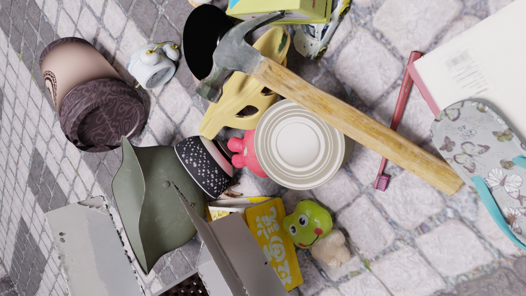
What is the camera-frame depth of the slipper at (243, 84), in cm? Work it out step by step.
Edges: (287, 31), (209, 139)
Real span across the line of sight ≈ 20.4 cm
Apparent span = sqrt((287 - 209)^2 + (139 - 31)^2) = 133 px
Focal length ≈ 380 px
Depth = focal length * real span / apparent span = 380 * 20.4 / 133 = 58.3 cm
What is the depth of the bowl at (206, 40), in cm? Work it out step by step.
Edges: (224, 11), (193, 74)
Real span across the line of sight ≈ 11.6 cm
Apparent span = sqrt((224 - 193)^2 + (74 - 11)^2) = 70 px
Depth = focal length * real span / apparent span = 380 * 11.6 / 70 = 63.0 cm
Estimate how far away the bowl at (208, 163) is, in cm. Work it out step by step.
Edges: (184, 139), (225, 190)
Real span across the line of sight ≈ 11.9 cm
Apparent span = sqrt((225 - 184)^2 + (190 - 139)^2) = 65 px
Depth = focal length * real span / apparent span = 380 * 11.9 / 65 = 69.6 cm
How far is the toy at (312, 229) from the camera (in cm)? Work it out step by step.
Edges: (297, 204), (339, 267)
Real span across the line of sight ≈ 12.1 cm
Apparent span = sqrt((339 - 297)^2 + (267 - 204)^2) = 76 px
Depth = focal length * real span / apparent span = 380 * 12.1 / 76 = 60.5 cm
